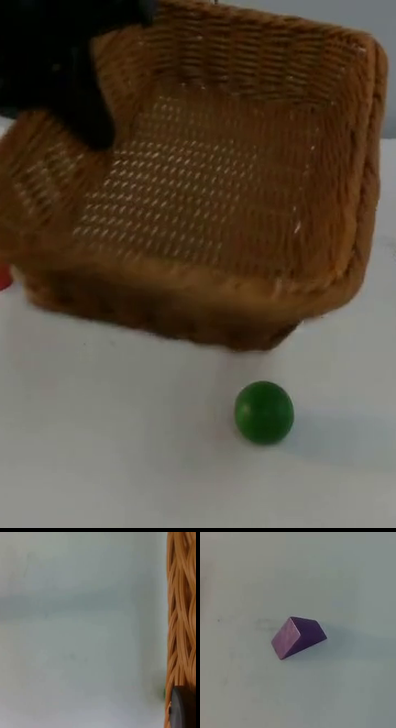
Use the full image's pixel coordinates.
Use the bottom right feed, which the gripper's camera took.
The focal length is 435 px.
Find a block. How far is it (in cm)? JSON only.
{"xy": [297, 637], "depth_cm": 46.8}
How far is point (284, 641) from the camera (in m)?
0.481
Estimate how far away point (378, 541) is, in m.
0.572
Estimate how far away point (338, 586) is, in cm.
53.8
